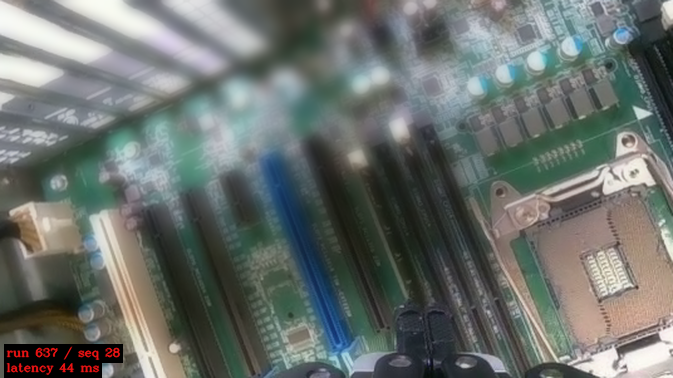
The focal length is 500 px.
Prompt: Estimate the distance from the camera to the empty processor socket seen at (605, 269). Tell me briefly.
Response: Somewhere near 8.0 inches.

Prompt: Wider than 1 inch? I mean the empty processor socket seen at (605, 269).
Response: Yes

